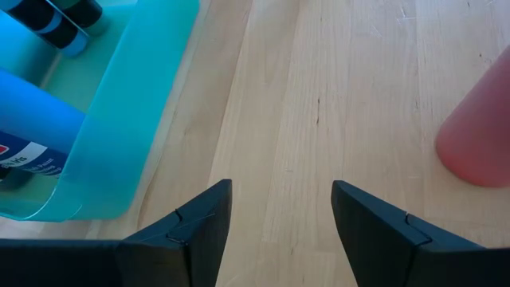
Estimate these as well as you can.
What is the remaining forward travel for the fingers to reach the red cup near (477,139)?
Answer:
2.0 cm.
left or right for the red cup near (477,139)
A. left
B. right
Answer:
B
